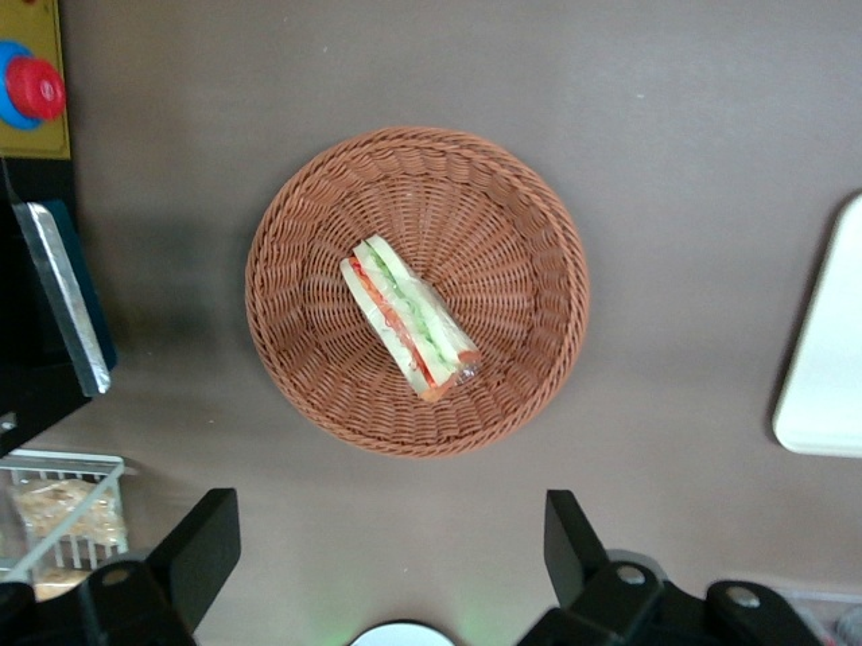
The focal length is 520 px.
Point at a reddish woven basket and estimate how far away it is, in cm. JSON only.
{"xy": [472, 218], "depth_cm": 46.0}
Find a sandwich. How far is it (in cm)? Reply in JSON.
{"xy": [433, 350], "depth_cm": 39.6}
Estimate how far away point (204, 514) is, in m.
0.129
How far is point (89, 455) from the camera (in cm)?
56.2
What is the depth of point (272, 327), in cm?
46.7
